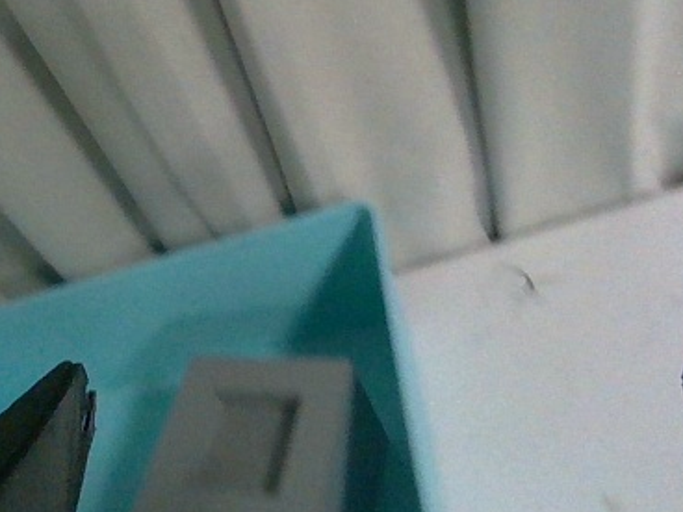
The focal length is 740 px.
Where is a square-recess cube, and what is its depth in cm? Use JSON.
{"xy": [260, 488], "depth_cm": 31.9}
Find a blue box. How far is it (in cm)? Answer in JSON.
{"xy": [301, 286], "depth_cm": 42.4}
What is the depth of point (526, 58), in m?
0.359
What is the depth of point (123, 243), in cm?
43.6
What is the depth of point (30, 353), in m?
0.455
